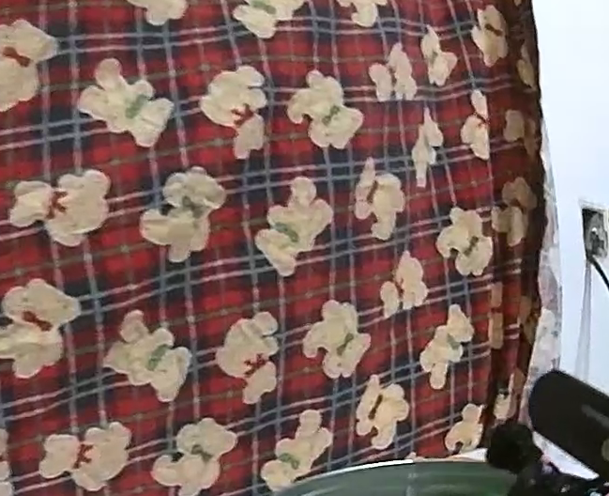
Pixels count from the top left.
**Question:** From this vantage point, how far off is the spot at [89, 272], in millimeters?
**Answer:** 406 millimeters.

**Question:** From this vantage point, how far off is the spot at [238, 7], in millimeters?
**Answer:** 498 millimeters.

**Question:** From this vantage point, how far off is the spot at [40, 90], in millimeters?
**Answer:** 401 millimeters.

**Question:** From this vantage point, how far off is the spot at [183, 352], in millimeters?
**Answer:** 455 millimeters.

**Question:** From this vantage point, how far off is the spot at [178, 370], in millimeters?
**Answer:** 453 millimeters.

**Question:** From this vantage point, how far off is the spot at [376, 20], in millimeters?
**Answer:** 563 millimeters.

